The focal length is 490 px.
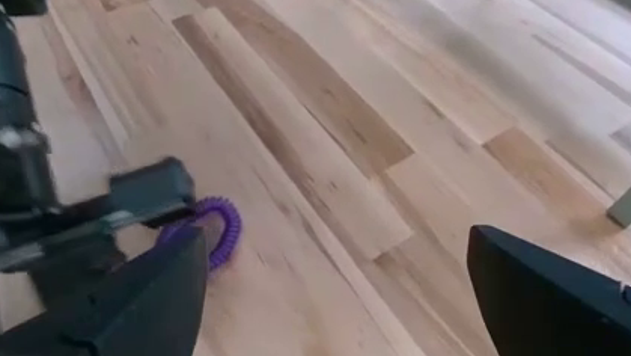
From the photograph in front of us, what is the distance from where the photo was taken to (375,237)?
0.30 m

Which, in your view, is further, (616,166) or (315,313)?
(616,166)

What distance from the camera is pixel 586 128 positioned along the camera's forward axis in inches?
14.51

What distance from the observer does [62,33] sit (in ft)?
1.32

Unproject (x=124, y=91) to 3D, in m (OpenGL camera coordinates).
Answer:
(-0.147, 0.067, -0.365)

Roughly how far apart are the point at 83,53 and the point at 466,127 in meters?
0.31

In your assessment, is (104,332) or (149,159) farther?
(149,159)

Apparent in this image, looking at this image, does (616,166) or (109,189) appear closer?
(109,189)

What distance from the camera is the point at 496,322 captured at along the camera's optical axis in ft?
0.31

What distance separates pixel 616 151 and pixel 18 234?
1.249 ft

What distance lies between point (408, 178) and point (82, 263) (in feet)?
0.69

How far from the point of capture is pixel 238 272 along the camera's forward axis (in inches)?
11.15

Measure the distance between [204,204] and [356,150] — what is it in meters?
0.11

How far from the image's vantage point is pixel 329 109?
0.37 m

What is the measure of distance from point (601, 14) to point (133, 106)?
0.43 metres

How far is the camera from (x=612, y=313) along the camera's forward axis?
2.67 inches

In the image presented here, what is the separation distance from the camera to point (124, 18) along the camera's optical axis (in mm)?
417

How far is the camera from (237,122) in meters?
0.35

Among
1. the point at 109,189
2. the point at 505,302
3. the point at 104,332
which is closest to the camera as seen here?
the point at 104,332

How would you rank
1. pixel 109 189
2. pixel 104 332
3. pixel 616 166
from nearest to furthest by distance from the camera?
pixel 104 332, pixel 109 189, pixel 616 166

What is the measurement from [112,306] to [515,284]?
6.8cm

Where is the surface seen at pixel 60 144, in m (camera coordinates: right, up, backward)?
(-0.178, 0.024, -0.331)

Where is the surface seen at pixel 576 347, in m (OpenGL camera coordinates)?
(0.039, -0.025, -0.074)
